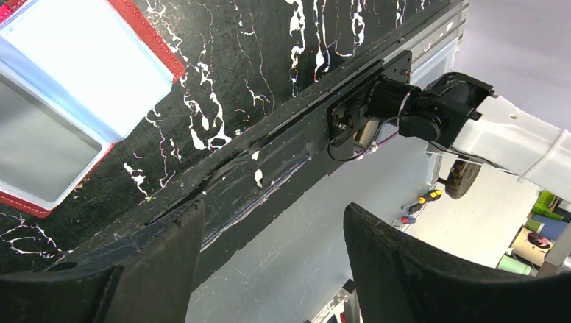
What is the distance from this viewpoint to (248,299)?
0.482m

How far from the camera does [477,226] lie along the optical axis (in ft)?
8.852

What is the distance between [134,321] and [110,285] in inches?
0.68

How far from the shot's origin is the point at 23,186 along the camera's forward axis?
20.6cm

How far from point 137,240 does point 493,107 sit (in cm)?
41.9

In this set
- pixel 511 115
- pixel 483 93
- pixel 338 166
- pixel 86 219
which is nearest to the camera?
pixel 86 219

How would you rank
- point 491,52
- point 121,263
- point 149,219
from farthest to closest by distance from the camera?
point 491,52 → point 149,219 → point 121,263

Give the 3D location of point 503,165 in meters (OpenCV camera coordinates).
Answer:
(0.255, 0.004, 0.375)

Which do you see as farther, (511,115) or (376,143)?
(376,143)

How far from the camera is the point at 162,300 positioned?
9.4 cm

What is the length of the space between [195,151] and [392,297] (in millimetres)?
254

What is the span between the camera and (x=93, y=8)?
202mm

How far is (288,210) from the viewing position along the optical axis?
0.461 metres

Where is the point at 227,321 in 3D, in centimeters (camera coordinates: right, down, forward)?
(-8.7, 24.0, 46.7)

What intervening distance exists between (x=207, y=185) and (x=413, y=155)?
1.760ft

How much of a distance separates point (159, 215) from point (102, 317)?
268 mm

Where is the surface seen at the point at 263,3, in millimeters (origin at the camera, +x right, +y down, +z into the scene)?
(-21, -147, 296)

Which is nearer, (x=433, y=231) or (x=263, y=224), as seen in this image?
(x=263, y=224)

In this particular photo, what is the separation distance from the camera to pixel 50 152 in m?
0.211

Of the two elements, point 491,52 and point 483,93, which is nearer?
point 483,93

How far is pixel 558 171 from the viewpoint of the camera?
1.117 feet

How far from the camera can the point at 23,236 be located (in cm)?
22.9

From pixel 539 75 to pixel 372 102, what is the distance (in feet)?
1.146
